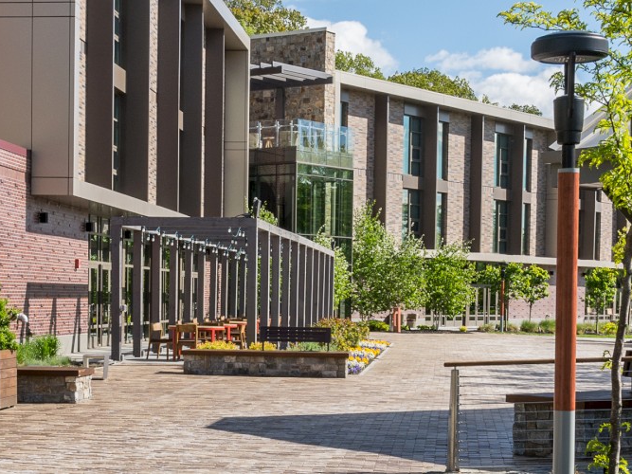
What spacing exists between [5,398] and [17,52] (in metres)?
12.4

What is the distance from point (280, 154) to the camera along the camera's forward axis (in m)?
49.4

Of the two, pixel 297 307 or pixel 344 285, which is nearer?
pixel 297 307

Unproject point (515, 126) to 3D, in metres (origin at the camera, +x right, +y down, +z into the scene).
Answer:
(8.69, -4.80, 64.31)

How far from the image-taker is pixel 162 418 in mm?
14715

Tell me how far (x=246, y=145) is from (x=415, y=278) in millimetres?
10141

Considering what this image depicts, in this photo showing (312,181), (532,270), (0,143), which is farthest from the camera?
(532,270)

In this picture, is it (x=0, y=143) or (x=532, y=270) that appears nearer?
(x=0, y=143)

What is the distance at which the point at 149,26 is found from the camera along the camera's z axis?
32.8m

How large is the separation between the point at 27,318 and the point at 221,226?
4.40 metres

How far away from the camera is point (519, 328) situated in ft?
197

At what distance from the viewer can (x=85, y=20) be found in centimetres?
2975

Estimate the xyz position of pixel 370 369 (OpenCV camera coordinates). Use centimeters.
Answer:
(93, 230, 2560)

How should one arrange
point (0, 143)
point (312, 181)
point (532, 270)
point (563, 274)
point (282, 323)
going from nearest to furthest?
point (563, 274) → point (0, 143) → point (282, 323) → point (312, 181) → point (532, 270)

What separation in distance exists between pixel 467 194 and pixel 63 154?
37.2m

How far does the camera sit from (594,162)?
8097mm

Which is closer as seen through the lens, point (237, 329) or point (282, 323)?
point (237, 329)

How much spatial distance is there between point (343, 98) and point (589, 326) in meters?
15.5

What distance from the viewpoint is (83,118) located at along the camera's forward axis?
3023cm

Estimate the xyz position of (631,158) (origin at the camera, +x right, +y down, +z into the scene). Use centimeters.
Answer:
(180, -45, 847)

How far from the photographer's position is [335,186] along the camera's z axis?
1998 inches

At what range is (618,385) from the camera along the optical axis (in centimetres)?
889

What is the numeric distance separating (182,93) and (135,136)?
5407 mm
